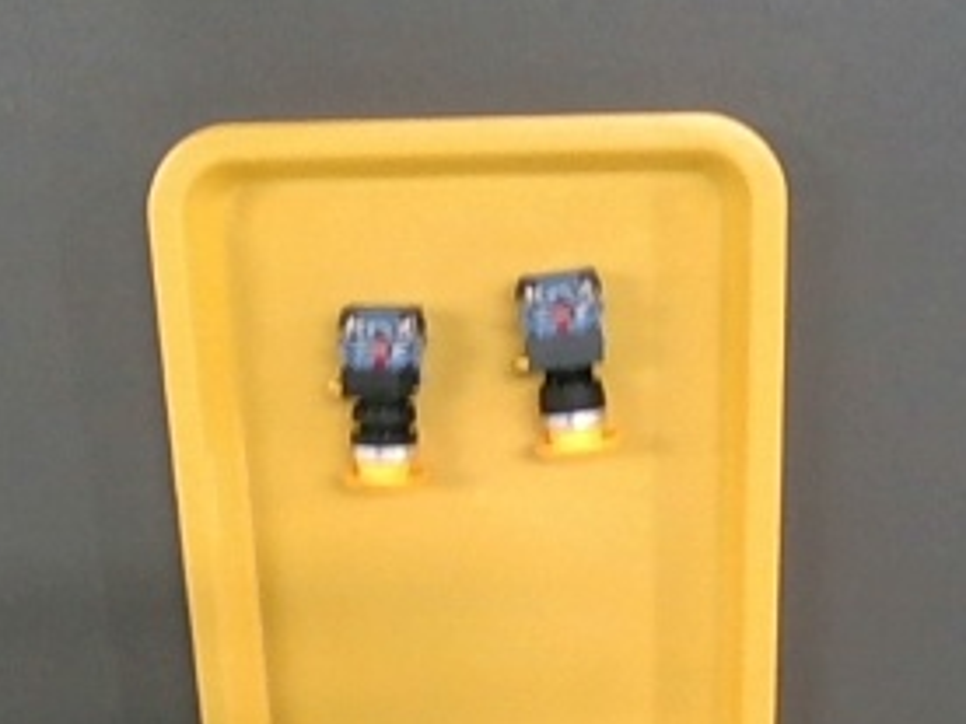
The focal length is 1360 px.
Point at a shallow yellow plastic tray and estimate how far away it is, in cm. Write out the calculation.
Location: (512, 648)
Endpoints: (180, 489), (778, 480)
Size in pixels = √((778 − 180)² + (489 − 480)²) = 598 px
Physical size ≈ 26.5 cm
Distance = focal length × physical size / size in pixels = 1360 × 26.5 / 598 = 60.3 cm
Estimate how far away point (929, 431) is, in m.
0.614
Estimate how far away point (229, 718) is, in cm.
63.8
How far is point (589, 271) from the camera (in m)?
0.574
